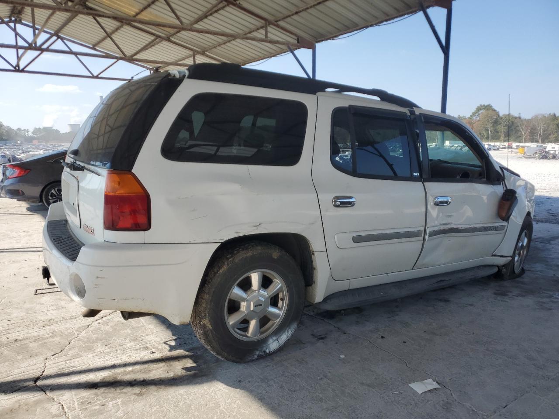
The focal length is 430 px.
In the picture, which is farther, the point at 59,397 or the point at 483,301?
the point at 483,301

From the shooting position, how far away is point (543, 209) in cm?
981

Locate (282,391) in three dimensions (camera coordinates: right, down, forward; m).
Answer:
(0.02, 1.08, 2.54)

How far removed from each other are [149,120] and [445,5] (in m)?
7.86

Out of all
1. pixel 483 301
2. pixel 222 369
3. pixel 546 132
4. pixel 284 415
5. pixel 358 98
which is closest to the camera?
pixel 284 415

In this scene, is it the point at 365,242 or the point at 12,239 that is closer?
the point at 365,242

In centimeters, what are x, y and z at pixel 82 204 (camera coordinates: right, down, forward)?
(-127, -3, 274)

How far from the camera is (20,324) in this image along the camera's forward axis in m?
3.38

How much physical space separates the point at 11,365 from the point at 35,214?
6.57 meters

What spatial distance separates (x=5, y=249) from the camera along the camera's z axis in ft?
18.5

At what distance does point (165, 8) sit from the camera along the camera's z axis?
11906 mm

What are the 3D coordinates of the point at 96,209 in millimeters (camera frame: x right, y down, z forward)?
(-1063, 1, 2475)

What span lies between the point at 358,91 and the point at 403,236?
1.22m

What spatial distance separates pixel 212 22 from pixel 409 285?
1073 centimetres

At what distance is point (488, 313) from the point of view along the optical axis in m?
3.86

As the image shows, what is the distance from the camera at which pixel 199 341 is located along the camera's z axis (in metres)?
3.15

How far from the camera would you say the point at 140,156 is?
2.37 m

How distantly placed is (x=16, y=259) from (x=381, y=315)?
4.34 meters

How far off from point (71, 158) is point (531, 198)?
15.6ft

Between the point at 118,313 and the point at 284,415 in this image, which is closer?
the point at 284,415

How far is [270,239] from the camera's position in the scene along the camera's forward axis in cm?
300

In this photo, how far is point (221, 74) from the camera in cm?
267

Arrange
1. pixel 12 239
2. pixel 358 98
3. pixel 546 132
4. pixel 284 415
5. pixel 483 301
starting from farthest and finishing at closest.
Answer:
pixel 546 132, pixel 12 239, pixel 483 301, pixel 358 98, pixel 284 415
